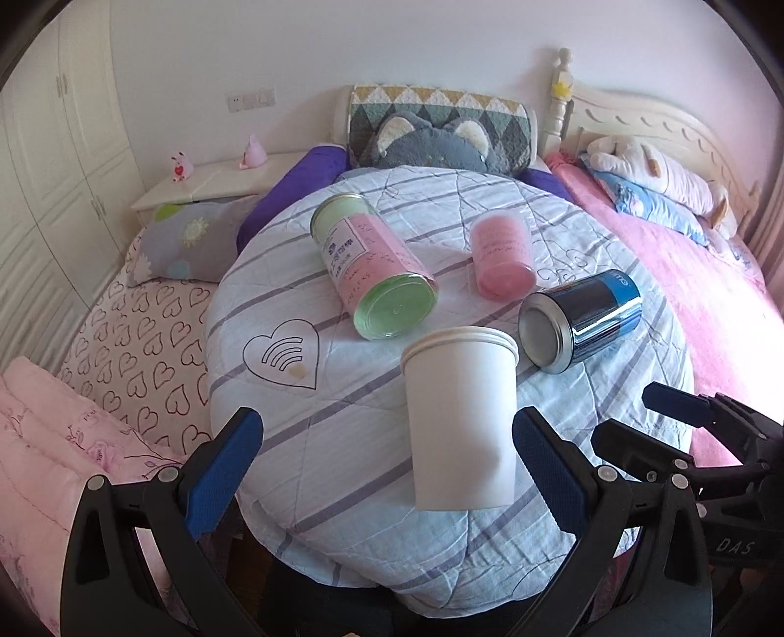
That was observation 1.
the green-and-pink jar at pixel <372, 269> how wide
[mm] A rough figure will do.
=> 60mm
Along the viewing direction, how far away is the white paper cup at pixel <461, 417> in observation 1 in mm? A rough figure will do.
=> 140mm
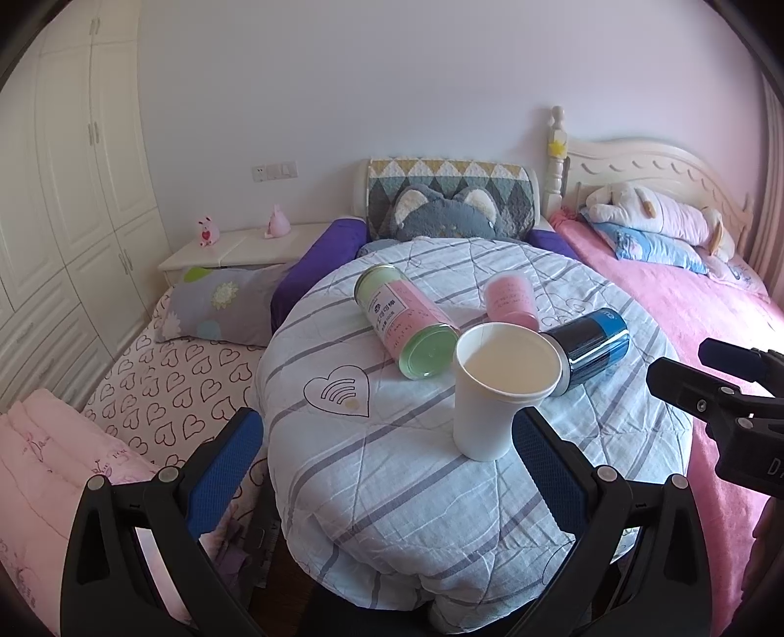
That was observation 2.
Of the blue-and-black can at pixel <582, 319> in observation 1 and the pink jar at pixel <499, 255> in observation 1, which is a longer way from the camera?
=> the pink jar
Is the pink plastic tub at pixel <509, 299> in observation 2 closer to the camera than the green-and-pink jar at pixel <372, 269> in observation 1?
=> nope
